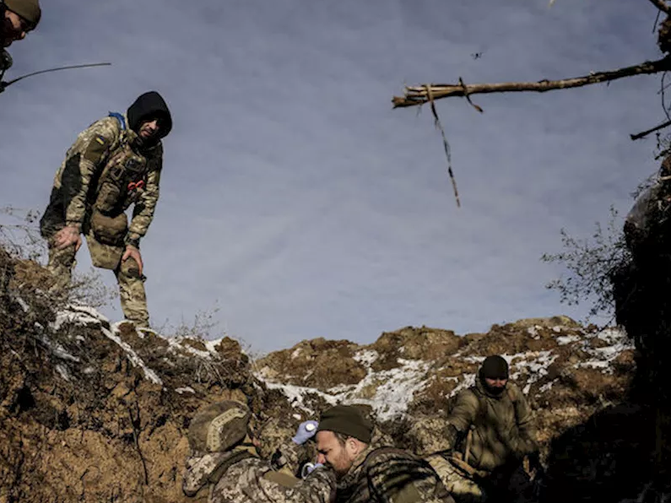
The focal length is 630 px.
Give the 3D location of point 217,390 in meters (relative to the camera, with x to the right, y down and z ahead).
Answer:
(-1.22, 1.43, 6.39)

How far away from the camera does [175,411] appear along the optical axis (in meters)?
5.71

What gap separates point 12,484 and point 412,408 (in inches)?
276

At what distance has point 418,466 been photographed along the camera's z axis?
3.72 meters

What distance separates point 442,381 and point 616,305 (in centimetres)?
475

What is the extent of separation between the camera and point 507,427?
6.29 m

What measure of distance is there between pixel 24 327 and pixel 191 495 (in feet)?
6.04

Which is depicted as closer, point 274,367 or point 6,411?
point 6,411

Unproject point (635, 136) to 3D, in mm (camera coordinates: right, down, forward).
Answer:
(1370, -524, 2966)

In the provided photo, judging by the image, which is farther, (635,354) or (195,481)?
(635,354)

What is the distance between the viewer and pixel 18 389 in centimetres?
426

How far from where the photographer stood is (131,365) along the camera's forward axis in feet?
18.3

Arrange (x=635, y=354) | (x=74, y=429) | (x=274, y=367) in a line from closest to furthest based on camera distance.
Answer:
(x=74, y=429), (x=635, y=354), (x=274, y=367)

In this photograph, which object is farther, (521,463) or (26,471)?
(521,463)

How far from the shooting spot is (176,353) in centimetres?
637

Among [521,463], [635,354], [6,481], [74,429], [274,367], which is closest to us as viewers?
[6,481]

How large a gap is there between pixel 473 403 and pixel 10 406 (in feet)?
13.8

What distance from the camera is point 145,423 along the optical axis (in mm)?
5324

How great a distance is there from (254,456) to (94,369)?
1.81m

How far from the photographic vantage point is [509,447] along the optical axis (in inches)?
244

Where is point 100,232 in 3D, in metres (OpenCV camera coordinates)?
(-2.49, -0.20, 6.57)

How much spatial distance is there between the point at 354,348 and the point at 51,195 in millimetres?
8463

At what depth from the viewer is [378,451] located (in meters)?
3.86
